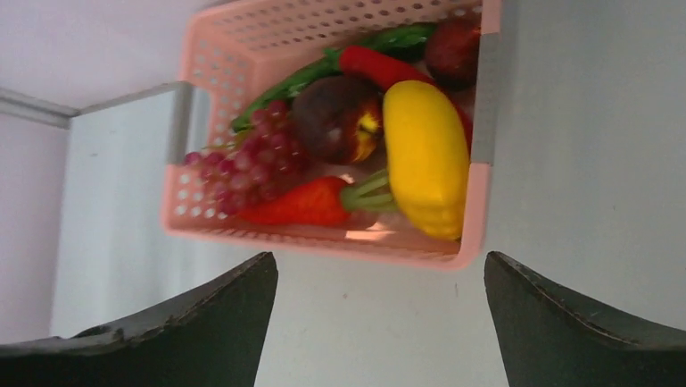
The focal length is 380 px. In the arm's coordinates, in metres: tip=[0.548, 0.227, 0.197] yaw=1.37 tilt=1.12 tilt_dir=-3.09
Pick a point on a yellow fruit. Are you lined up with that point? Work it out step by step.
Yellow fruit: at (427, 156)
Where the gripper would land, going straight down: (452, 268)
Error right in the image ≈ -0.021 m
Error up in the image ≈ 0.076 m
Image right, in the arm's axes = (cos(yaw), sin(yaw)) = (cos(1.37), sin(1.37)) = (0.199, 0.980)
Image up, in the arm's axes = (-sin(yaw), cos(yaw)) = (-0.980, 0.199)
Move = error right * image right + error up * image up = -0.021 * (0.199, 0.980) + 0.076 * (-0.980, 0.199) = (-0.079, -0.005) m
Target = tip + move = (0.548, 0.227) + (-0.079, -0.005) = (0.469, 0.222) m
Distance to move = sqrt((-0.079)^2 + (-0.005)^2) = 0.079 m
Lined up (within 0.02 m)? 0.079 >= 0.02, so no
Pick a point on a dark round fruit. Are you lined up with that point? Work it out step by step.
Dark round fruit: at (334, 115)
Where the gripper would land, going straight down: (452, 268)
Error right in the image ≈ -0.094 m
Error up in the image ≈ 0.120 m
Image right, in the arm's axes = (cos(yaw), sin(yaw)) = (cos(1.37), sin(1.37)) = (0.199, 0.980)
Image up, in the arm's axes = (-sin(yaw), cos(yaw)) = (-0.980, 0.199)
Move = error right * image right + error up * image up = -0.094 * (0.199, 0.980) + 0.120 * (-0.980, 0.199) = (-0.136, -0.068) m
Target = tip + move = (0.548, 0.227) + (-0.136, -0.068) = (0.412, 0.159) m
Distance to move = sqrt((-0.136)^2 + (-0.068)^2) = 0.152 m
Lined up (within 0.02 m)? 0.152 >= 0.02, so no
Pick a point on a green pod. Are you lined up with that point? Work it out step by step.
Green pod: at (285, 85)
Where the gripper would land, going straight down: (452, 268)
Error right in the image ≈ -0.165 m
Error up in the image ≈ 0.175 m
Image right, in the arm's axes = (cos(yaw), sin(yaw)) = (cos(1.37), sin(1.37)) = (0.199, 0.980)
Image up, in the arm's axes = (-sin(yaw), cos(yaw)) = (-0.980, 0.199)
Move = error right * image right + error up * image up = -0.165 * (0.199, 0.980) + 0.175 * (-0.980, 0.199) = (-0.204, -0.127) m
Target = tip + move = (0.548, 0.227) + (-0.204, -0.127) = (0.344, 0.100) m
Distance to move = sqrt((-0.204)^2 + (-0.127)^2) = 0.240 m
Lined up (within 0.02 m)? 0.240 >= 0.02, so no
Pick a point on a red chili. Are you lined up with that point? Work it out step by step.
Red chili: at (384, 66)
Where the gripper would land, going straight down: (452, 268)
Error right in the image ≈ -0.059 m
Error up in the image ≈ 0.160 m
Image right, in the arm's axes = (cos(yaw), sin(yaw)) = (cos(1.37), sin(1.37)) = (0.199, 0.980)
Image up, in the arm's axes = (-sin(yaw), cos(yaw)) = (-0.980, 0.199)
Move = error right * image right + error up * image up = -0.059 * (0.199, 0.980) + 0.160 * (-0.980, 0.199) = (-0.169, -0.026) m
Target = tip + move = (0.548, 0.227) + (-0.169, -0.026) = (0.379, 0.201) m
Distance to move = sqrt((-0.169)^2 + (-0.026)^2) = 0.171 m
Lined up (within 0.02 m)? 0.171 >= 0.02, so no
